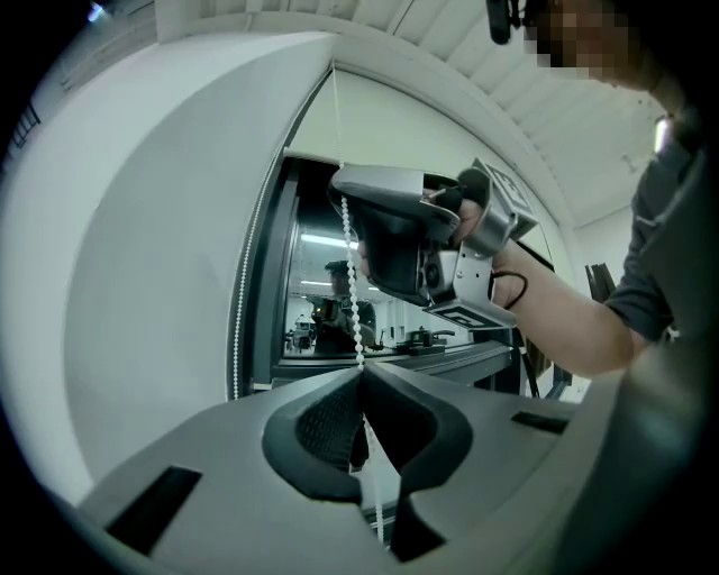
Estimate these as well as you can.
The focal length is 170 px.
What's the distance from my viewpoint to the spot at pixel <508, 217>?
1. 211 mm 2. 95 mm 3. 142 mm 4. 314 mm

2

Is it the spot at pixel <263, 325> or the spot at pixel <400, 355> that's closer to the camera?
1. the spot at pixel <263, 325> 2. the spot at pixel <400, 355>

1

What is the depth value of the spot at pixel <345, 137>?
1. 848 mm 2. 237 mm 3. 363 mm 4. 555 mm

3

